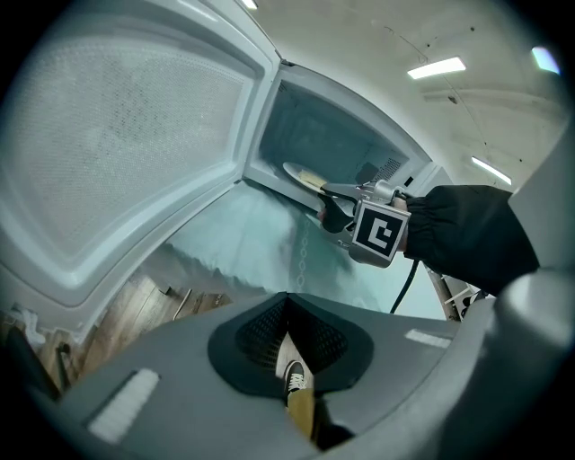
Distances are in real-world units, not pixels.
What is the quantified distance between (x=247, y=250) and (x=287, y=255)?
0.062 metres

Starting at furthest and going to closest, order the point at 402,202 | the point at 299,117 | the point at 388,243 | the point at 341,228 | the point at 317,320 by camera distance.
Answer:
the point at 299,117, the point at 341,228, the point at 402,202, the point at 388,243, the point at 317,320

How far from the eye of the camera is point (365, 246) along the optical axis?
0.478 feet

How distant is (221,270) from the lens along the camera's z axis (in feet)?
0.490

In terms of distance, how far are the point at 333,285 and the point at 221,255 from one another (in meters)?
0.176

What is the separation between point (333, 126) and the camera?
0.365 m

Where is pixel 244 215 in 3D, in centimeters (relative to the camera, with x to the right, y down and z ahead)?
(-7.1, -2.0, 22.7)

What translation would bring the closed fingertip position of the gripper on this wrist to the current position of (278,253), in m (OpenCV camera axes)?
(-0.019, -0.013, 0.092)

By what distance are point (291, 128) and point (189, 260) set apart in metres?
0.472

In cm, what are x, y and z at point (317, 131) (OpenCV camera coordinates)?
(10.4, -31.7, 39.0)

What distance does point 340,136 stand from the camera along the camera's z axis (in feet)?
1.241

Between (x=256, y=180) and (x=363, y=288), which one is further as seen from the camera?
(x=256, y=180)

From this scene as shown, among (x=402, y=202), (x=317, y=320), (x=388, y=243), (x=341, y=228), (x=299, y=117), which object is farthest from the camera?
(x=299, y=117)

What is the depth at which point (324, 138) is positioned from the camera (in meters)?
0.399

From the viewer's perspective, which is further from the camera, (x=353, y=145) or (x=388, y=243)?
(x=353, y=145)

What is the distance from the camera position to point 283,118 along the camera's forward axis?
0.358 meters

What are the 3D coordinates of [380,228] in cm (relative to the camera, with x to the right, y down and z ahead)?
(10.1, 0.2, 12.8)

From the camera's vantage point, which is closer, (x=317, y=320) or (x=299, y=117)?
(x=317, y=320)

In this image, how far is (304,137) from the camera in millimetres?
411

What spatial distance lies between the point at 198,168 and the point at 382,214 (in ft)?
0.737

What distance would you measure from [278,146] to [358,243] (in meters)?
0.420

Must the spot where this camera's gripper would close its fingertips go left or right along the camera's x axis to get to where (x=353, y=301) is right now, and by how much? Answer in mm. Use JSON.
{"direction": "right", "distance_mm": 105}

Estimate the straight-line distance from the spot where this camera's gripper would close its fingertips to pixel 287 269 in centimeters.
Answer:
8.1

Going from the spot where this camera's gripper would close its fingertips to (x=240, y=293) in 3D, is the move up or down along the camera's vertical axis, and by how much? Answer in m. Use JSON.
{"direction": "down", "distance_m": 0.033}

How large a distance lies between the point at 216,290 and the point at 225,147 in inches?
8.21

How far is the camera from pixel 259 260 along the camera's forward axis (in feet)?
0.593

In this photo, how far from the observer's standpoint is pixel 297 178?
27.2 centimetres
